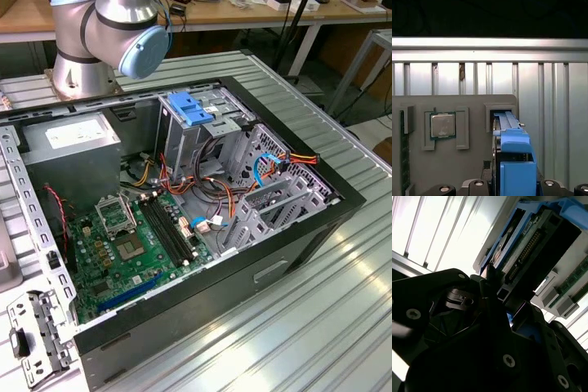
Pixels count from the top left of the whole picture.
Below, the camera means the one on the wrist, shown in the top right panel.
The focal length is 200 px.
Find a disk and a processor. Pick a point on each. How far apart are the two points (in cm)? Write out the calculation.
Disk: at (515, 171), depth ≈ 11.2 cm
Processor: at (442, 126), depth ≈ 27.7 cm
Gap in the image plane ≈ 8.8 cm
Depth gap = 27.7 - 11.2 = 16.5 cm
Total distance = sqrt(gap in the image plane^2 + depth gap^2) = sqrt(8.8^2 + 16.5^2) = 18.7 cm
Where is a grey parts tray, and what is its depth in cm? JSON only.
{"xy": [474, 166], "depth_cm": 28.9}
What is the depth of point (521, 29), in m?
1.16
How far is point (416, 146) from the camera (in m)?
0.28
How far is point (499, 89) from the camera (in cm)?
30.3
